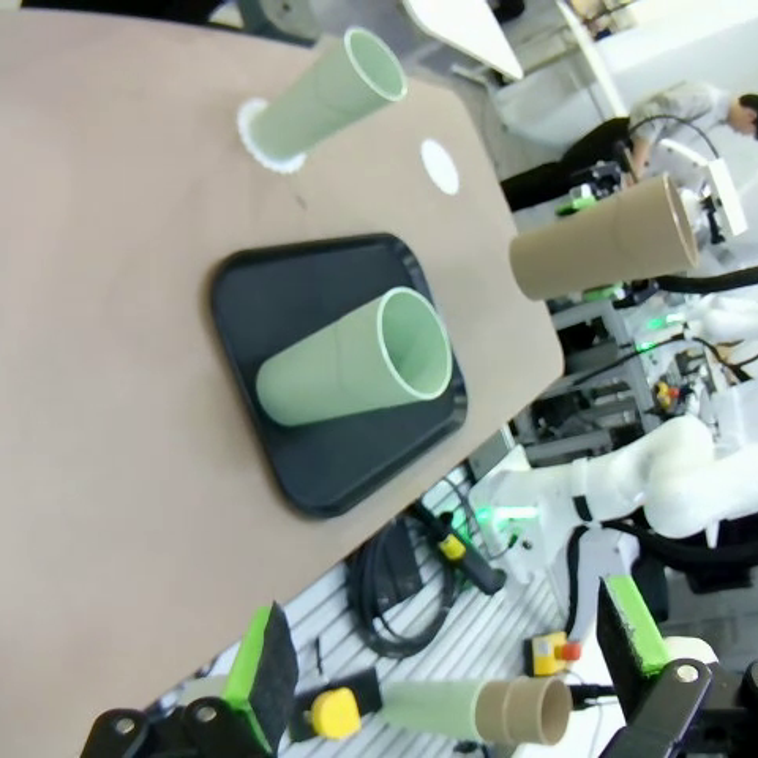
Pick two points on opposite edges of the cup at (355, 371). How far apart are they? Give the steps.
True size ≈ 7.2 cm
Edges: (330, 325), (376, 408)
Size in pixels = √((376 - 330)² + (408 - 325)²) = 95 px
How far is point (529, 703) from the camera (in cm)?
57.1
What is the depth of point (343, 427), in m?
0.576
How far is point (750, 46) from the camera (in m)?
2.888
